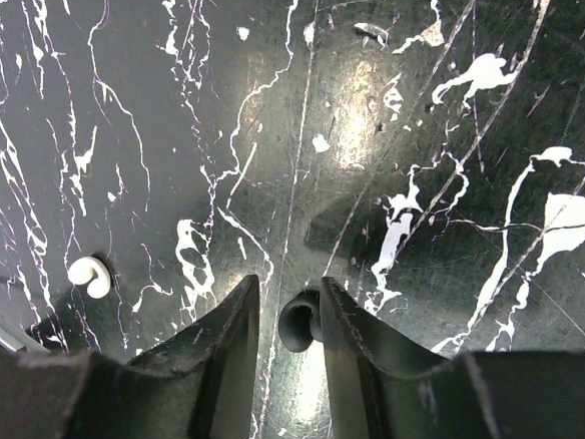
**Question:** For my depth test, please say which of the point at [165, 125] and the point at [566, 232] is the farther object.
**Answer:** The point at [165, 125] is more distant.

**Question:** For my depth test, please say which of the point at [572, 413] and the point at [353, 25] is the farther object.
**Answer:** The point at [353, 25] is more distant.

**Question:** For my depth test, please say which of the point at [147, 20] and the point at [332, 332] is the farther object.
**Answer:** The point at [147, 20] is more distant.

